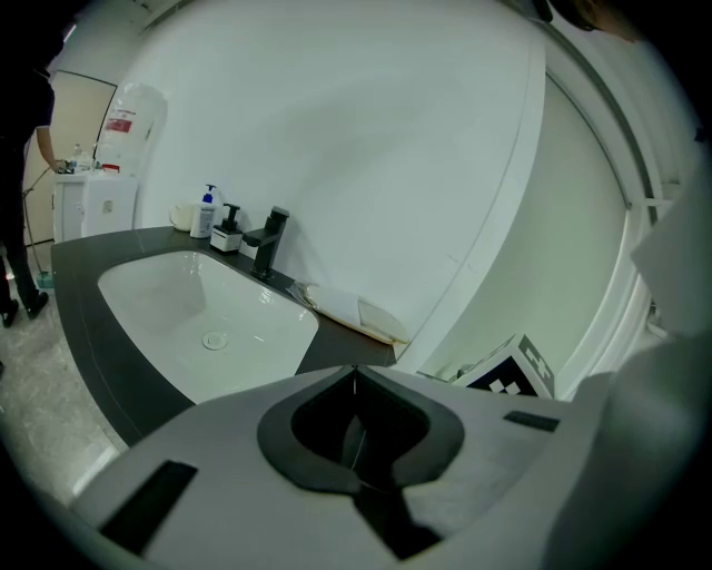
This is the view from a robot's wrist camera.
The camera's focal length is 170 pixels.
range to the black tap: 35.4 centimeters
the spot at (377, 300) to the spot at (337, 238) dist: 21.6 centimeters
